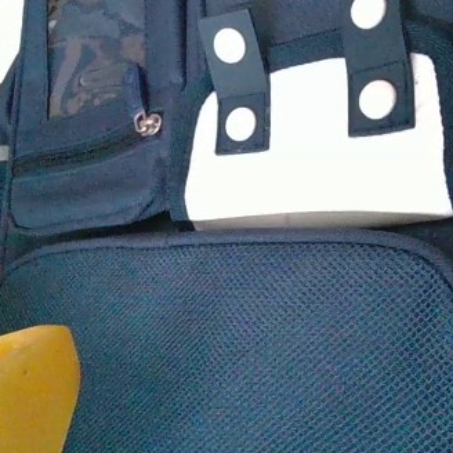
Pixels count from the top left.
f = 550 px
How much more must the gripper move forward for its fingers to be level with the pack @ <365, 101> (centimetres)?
10.4 cm

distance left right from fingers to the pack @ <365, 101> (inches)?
right 0.9 in

